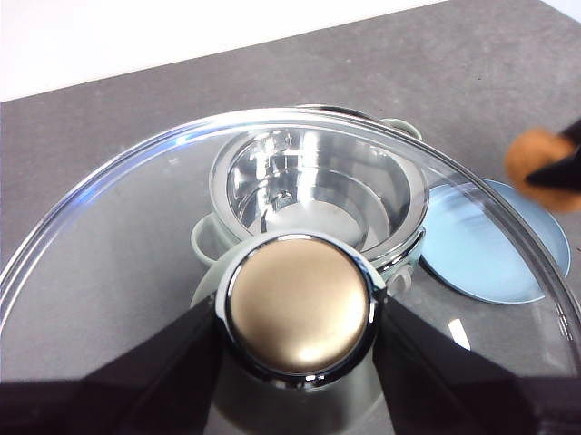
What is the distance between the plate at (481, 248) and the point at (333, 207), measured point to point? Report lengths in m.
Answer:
~0.227 m
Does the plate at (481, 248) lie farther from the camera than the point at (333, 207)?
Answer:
Yes
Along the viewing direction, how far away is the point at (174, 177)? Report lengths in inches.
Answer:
~24.4 in
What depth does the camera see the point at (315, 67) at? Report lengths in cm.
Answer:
~81.5 cm
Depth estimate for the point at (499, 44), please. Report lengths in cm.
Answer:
~87.5 cm
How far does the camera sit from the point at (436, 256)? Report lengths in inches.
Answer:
~21.2 in
